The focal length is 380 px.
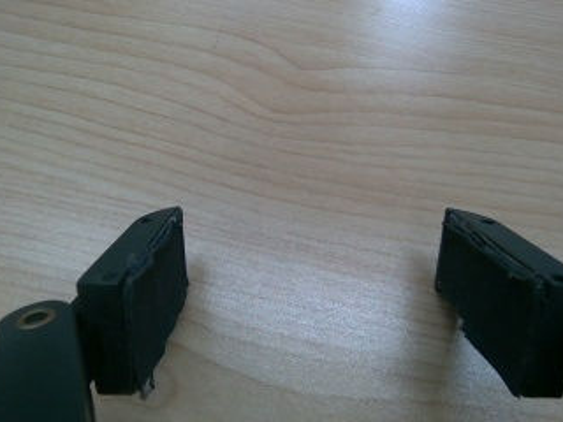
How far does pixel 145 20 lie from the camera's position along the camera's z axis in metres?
0.16

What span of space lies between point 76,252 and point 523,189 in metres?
0.14

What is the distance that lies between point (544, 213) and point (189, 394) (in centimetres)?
11.7

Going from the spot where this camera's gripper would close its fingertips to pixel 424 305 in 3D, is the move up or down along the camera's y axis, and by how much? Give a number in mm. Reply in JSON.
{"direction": "down", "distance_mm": 20}

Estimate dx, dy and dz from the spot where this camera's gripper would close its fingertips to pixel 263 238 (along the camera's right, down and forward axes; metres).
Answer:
(-0.014, 0.002, 0.003)

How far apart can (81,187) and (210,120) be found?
48 mm

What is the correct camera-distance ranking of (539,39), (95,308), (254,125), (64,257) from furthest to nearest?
(539,39), (254,125), (64,257), (95,308)

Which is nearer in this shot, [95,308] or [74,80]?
[95,308]

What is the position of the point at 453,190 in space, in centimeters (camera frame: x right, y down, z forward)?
(5.5, -0.7, 12.3)

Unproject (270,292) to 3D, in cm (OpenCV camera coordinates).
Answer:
(-0.3, 2.3, 10.7)

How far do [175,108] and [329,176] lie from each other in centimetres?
6.2

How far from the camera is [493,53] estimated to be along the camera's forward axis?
0.15 metres

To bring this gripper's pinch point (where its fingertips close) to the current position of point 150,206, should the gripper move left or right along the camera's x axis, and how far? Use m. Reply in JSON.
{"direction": "left", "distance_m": 0.049}

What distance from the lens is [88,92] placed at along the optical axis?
0.14m

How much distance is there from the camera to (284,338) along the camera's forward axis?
0.10m

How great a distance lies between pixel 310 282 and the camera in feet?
0.36

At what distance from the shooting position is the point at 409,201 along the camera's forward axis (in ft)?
0.40

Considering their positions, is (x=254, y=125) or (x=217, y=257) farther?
(x=254, y=125)

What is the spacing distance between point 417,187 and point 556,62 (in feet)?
0.29

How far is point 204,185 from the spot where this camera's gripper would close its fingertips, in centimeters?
3.8

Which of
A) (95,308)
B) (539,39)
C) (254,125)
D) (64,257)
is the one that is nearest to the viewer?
(95,308)

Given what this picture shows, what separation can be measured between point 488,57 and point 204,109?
115 mm

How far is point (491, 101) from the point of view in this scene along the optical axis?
0.14 metres

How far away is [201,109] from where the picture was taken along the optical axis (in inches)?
5.48

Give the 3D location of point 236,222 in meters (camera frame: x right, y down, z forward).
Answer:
(-0.014, 0.004, 0.117)

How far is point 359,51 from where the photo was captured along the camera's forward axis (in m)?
0.15
